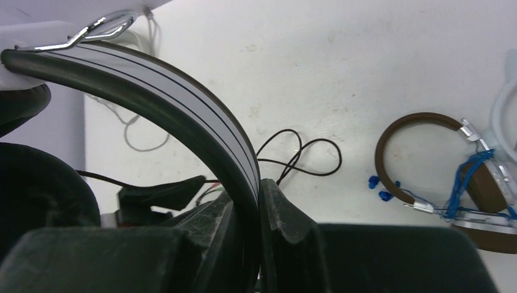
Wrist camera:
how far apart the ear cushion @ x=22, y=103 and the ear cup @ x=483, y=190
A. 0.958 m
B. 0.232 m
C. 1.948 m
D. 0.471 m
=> D
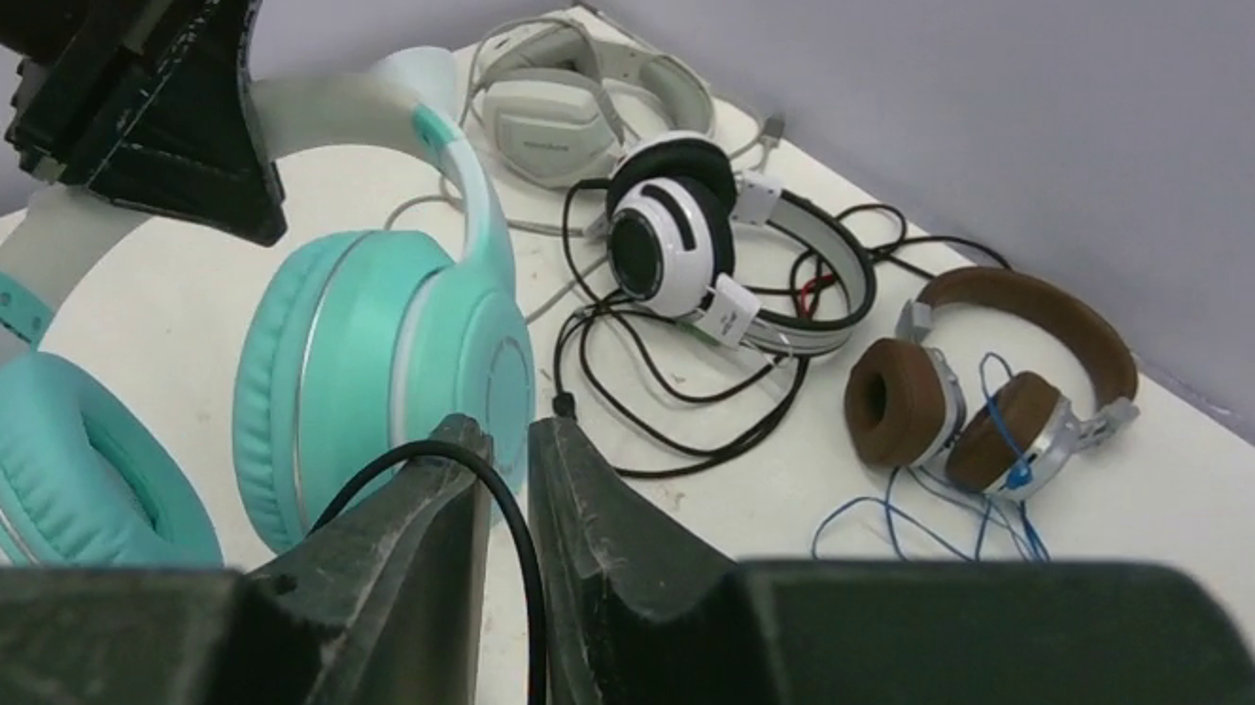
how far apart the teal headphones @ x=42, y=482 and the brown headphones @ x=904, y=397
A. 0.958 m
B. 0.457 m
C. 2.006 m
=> B
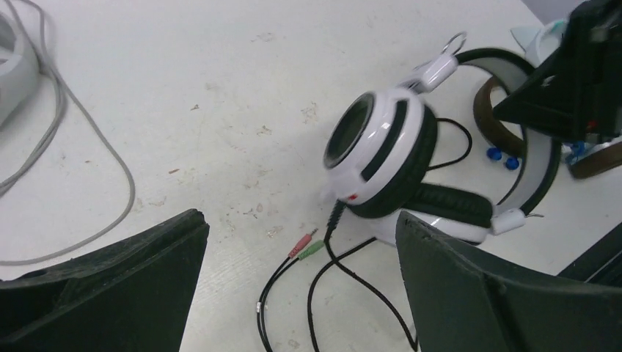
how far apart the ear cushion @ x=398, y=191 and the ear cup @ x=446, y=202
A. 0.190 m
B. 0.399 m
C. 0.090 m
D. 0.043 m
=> D
